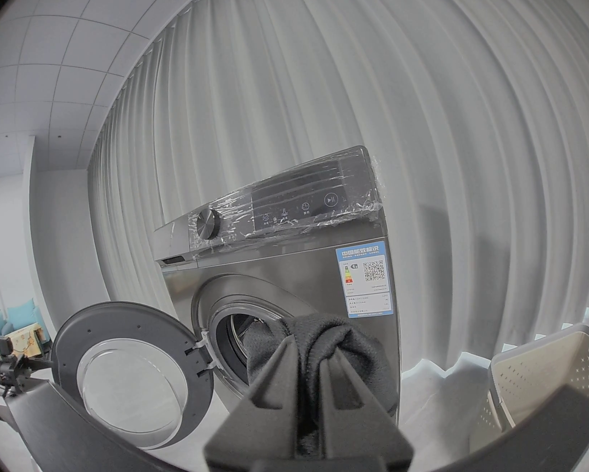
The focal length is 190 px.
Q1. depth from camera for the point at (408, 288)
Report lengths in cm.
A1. I'd estimate 61.9 cm.

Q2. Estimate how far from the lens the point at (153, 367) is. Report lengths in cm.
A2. 32.2 cm.

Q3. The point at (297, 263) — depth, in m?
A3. That's 0.288 m.

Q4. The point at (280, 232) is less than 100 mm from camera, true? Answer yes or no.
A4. No

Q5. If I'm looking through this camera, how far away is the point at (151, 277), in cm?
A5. About 134.3 cm from the camera.

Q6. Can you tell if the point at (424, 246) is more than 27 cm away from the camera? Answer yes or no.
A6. Yes

